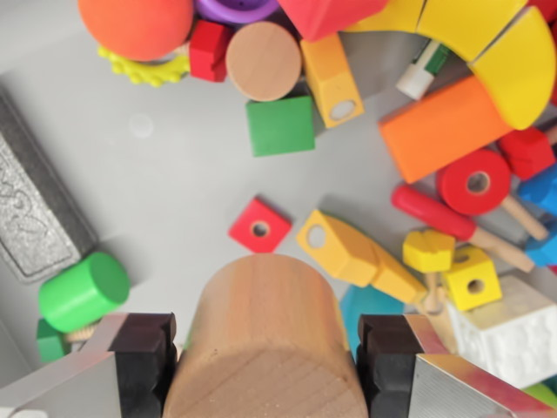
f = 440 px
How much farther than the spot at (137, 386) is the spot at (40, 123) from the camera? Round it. ~0.21 m
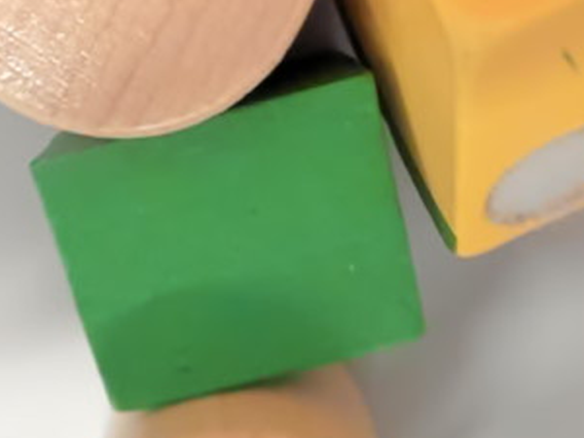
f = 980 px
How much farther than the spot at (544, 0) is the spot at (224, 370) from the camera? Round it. ~0.03 m
